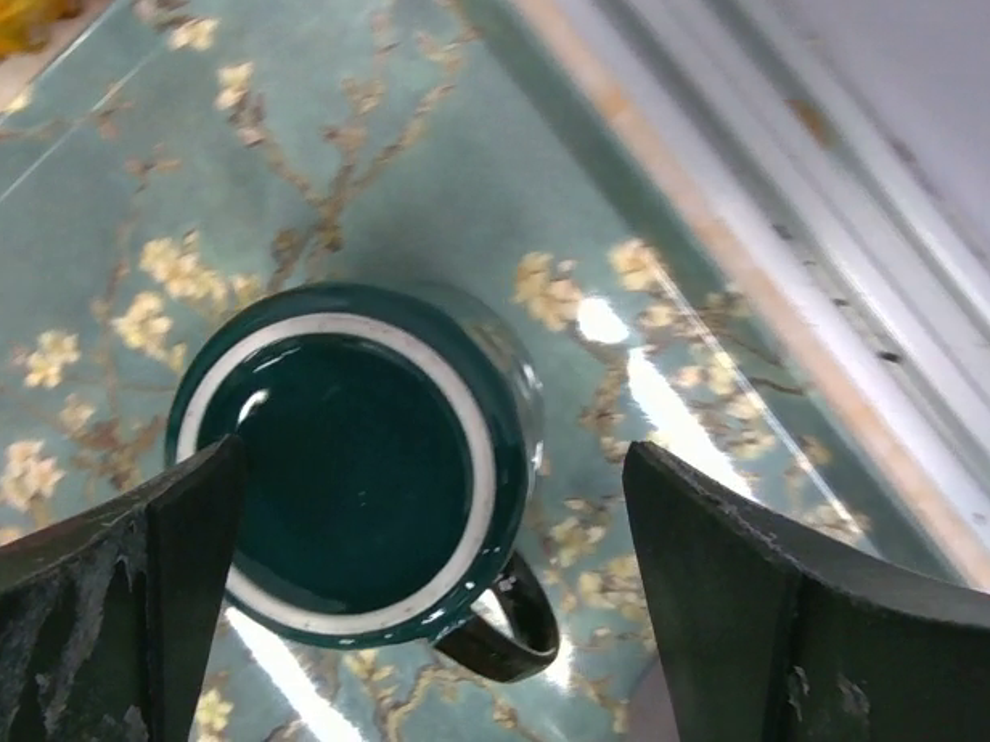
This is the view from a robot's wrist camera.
> How far is it from the fingertips to the floral tray at column 13, row 293? Roughly is fine.
19 centimetres.
> State whether the dark teal mug at column 359, row 453 appears left or right of the gripper.
Left.
